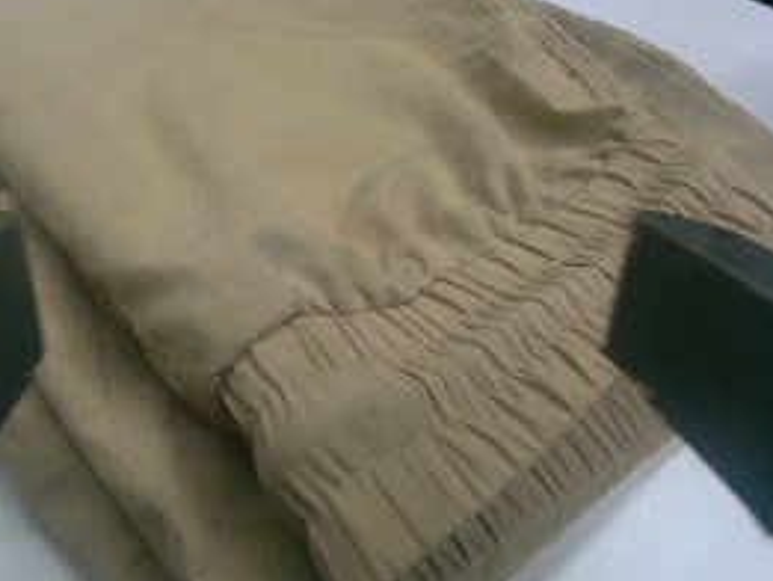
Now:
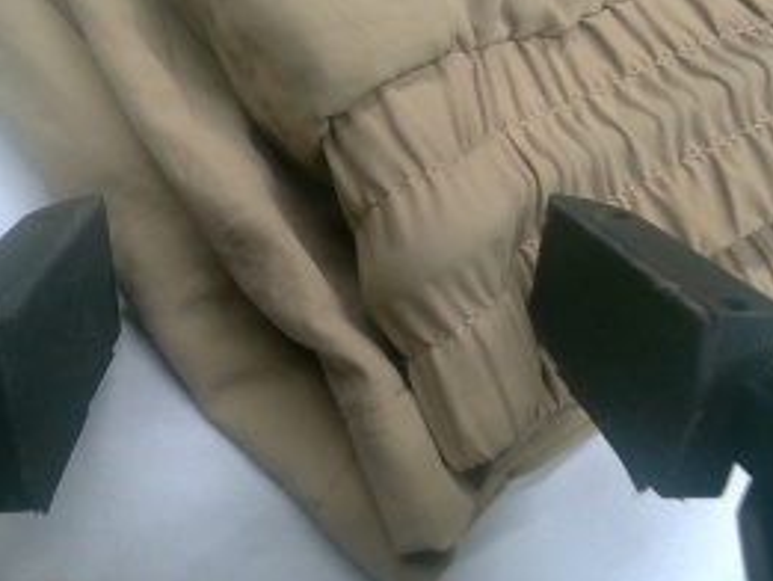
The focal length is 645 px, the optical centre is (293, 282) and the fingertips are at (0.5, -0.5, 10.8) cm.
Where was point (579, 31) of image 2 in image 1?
[422, 296]
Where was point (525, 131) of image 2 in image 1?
[404, 358]
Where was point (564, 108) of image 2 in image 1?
[430, 342]
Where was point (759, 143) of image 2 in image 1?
[584, 332]
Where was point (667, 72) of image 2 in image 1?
[497, 305]
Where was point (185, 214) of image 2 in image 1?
[111, 498]
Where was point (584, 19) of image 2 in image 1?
[423, 289]
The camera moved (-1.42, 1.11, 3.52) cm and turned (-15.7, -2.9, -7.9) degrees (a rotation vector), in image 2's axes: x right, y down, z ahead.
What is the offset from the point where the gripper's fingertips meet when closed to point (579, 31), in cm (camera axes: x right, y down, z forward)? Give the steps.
In image 1: (422, 296)
Lens distortion: small
With the camera's turn undone = (422, 296) rotated by (15.7, 2.9, 7.9) degrees = (470, 136)
Disparity in x = 470 - 579 = -109 px
Pixels from centre = 470 - 293 = 177 px
Depth = (focal length * move right - pixels from centre * move ahead) / disparity = (645 * (-1.42) - 177 * 3.52) / (-109) = (-915.9 - 623.04) / (-109) = -1538.94 / (-109) = 14.1 cm
Right of the camera = (x - centre x) * depth / focal length = (579 - 293) * 14.1 / 645 = 6.3 cm
Down from the camera = (y - centre y) * depth / focal length = (31 - 282) * 14.1 / 645 = -5.5 cm
From the fingertips = (right, down, depth) - fingertips = (6.3, -5.5, 14.1) - (0.5, -0.5, 10.8) = (5.8, -5.0, 3.3) cm
Would closing now pinch that exact spot? no
